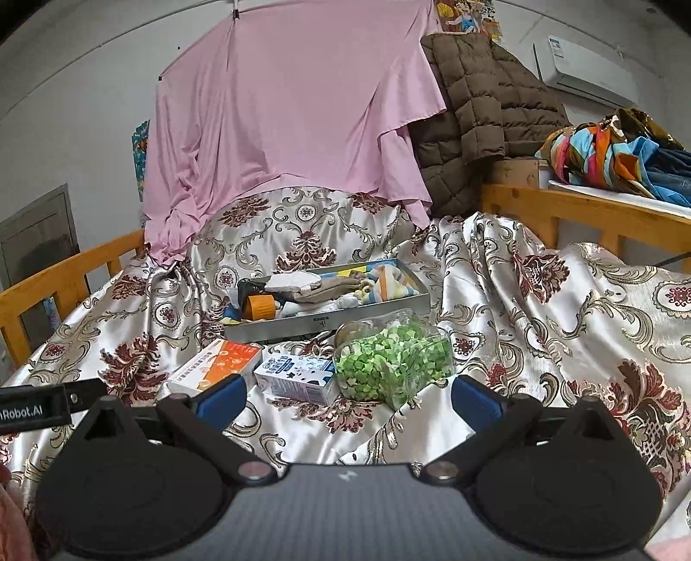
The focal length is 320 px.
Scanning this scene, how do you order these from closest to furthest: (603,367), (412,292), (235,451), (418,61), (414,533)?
(414,533)
(235,451)
(603,367)
(412,292)
(418,61)

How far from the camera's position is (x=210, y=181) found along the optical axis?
1.13 meters

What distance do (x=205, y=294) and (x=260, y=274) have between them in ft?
0.49

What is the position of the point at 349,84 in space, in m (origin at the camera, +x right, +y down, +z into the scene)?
(0.000, -0.877, 1.090)

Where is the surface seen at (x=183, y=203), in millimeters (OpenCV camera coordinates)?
(-633, -373, 1073)

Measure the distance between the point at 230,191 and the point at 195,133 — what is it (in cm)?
31.9

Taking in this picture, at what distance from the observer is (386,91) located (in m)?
0.91

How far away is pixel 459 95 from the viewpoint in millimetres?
754

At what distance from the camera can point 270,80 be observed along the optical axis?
3.470 ft

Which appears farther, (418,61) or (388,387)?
(418,61)

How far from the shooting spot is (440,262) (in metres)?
0.75

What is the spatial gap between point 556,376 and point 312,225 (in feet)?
2.28

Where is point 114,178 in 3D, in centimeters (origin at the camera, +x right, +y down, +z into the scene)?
(-112.4, -58.7, 115.2)

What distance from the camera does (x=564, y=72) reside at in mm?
1016

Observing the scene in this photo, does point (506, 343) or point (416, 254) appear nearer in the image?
point (506, 343)

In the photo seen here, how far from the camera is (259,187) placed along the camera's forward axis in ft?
3.25

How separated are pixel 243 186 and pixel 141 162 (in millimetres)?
551

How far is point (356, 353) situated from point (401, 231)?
22.00 inches

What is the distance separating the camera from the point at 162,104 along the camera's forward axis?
1.02 m

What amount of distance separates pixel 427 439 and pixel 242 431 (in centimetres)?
19.5

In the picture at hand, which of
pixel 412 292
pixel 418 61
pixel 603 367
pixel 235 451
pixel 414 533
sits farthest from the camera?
pixel 418 61

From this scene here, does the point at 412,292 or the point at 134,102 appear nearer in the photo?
the point at 412,292

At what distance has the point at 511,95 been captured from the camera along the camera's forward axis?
2.495 ft
